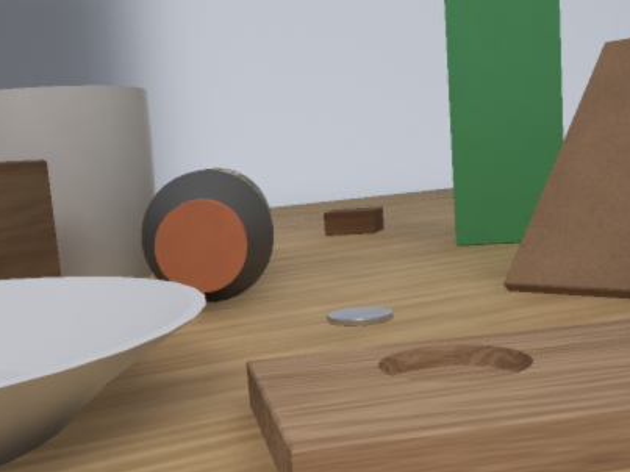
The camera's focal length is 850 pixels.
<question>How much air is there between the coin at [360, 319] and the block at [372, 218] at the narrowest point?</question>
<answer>approximately 262mm</answer>
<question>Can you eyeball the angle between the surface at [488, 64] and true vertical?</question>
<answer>approximately 0°</answer>
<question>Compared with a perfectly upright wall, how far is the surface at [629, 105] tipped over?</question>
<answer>approximately 43°</answer>
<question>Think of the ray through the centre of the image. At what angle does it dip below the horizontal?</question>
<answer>approximately 5°</answer>
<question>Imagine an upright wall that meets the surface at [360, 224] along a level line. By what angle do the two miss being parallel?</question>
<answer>approximately 1°</answer>
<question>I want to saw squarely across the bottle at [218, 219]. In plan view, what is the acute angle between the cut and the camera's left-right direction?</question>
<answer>approximately 3°</answer>
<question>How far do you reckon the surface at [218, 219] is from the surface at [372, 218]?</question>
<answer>approximately 264mm</answer>
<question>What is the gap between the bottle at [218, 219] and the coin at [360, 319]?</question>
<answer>approximately 33mm</answer>
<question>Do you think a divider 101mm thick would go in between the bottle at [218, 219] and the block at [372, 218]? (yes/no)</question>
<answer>yes</answer>
